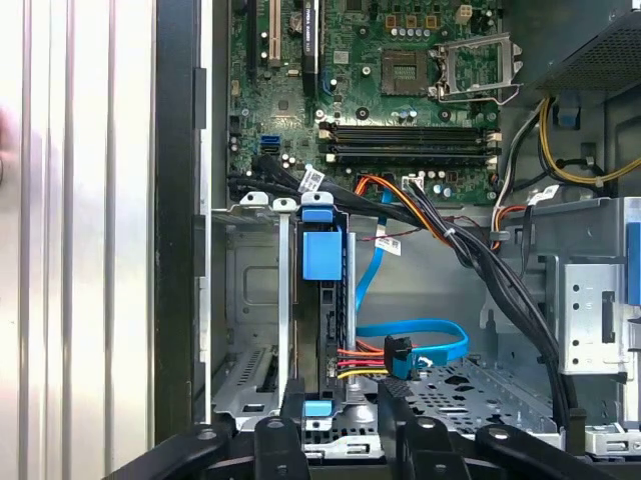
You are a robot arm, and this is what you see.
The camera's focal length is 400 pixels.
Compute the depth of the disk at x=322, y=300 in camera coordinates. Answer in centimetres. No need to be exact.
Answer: It's 22 cm away.
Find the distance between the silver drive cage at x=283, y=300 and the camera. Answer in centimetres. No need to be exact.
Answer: The silver drive cage at x=283, y=300 sits about 22 cm away.
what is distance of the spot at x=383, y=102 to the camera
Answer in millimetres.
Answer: The depth is 358 mm.
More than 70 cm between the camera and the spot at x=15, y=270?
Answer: No.
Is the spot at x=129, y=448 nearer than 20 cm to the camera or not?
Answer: No.
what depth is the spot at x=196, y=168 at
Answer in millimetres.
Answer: Maybe 202 mm.
